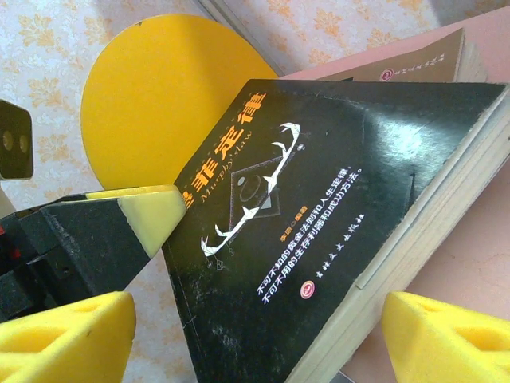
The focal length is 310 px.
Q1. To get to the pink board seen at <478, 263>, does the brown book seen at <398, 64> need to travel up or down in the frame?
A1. down

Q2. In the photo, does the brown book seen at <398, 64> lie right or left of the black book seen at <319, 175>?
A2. right

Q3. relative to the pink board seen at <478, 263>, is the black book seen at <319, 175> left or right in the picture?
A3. left

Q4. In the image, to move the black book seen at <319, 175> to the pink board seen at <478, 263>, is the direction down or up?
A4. down

